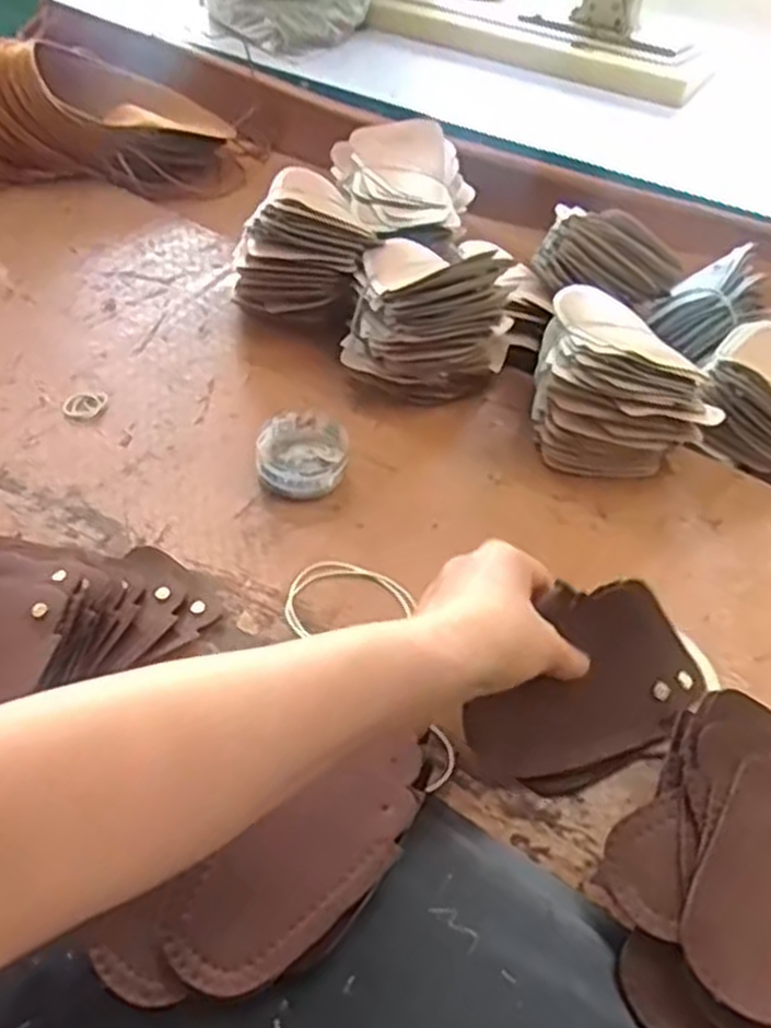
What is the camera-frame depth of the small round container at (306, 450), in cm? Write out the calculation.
Edges: (254, 456), (347, 456)
Real size across the line of sight ≈ 6.7 cm
Size in pixels = 347 − 254 = 93 px
Focal length ≈ 880 px
Depth = focal length × real size ÷ size in pixels = 880 × 6.7 ÷ 93 = 63.4 cm
